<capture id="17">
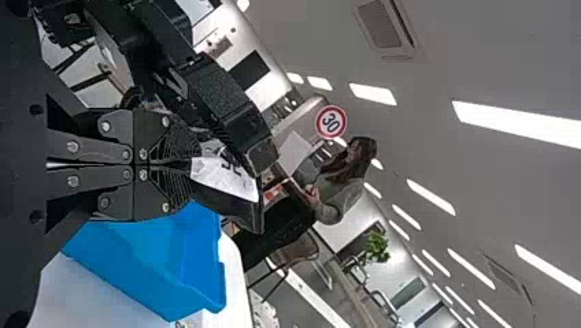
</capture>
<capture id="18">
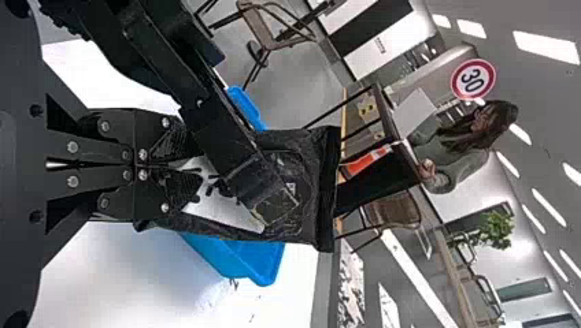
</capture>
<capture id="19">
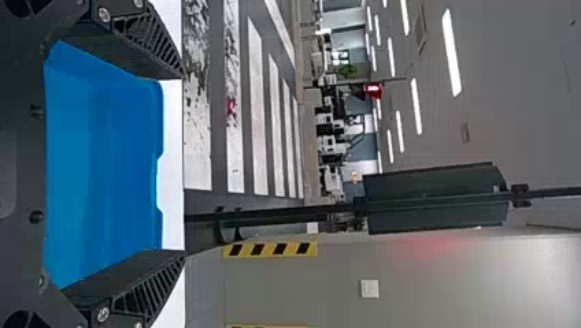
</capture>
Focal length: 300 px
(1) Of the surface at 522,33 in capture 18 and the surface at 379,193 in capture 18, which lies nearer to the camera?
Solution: the surface at 379,193 in capture 18
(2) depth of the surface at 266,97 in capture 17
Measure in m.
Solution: 7.16 m
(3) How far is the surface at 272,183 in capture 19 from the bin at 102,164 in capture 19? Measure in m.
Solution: 3.78 m
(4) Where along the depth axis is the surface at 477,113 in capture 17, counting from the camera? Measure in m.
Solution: 2.77 m
